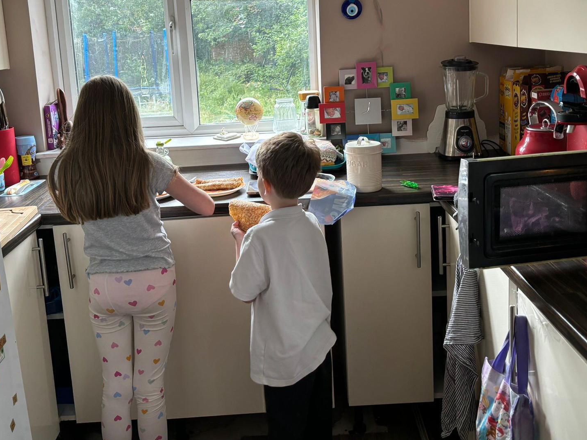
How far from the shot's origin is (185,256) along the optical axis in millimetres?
2287

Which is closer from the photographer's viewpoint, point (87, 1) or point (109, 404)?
point (109, 404)

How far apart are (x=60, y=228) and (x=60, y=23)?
110 centimetres

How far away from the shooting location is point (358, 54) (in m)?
2.78

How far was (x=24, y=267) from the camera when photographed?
2.13 meters

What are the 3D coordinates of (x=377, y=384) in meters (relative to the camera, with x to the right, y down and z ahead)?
(0.28, 0.55, 2.42)

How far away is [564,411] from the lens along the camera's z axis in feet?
4.46

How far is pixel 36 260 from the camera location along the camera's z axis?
2.22 metres

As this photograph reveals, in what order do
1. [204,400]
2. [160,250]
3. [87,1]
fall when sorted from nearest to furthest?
[160,250], [204,400], [87,1]

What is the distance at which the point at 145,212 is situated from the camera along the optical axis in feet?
6.58

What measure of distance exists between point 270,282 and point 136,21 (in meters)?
1.60

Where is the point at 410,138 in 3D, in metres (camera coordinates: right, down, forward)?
(0.46, -0.32, 2.87)

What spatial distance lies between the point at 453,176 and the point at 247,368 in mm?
943

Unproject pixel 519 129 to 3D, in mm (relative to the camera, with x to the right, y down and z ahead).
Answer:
(804, -321, 2581)

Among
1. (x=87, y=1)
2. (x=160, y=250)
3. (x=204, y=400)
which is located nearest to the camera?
(x=160, y=250)

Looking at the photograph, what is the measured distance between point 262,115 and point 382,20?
614mm

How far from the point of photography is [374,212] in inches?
89.2

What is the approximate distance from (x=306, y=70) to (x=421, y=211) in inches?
39.8

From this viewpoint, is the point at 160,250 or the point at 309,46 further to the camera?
the point at 309,46

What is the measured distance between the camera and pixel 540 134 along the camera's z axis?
6.22ft

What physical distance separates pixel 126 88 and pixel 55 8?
120 centimetres

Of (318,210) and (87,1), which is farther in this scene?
(87,1)

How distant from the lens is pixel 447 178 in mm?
2401
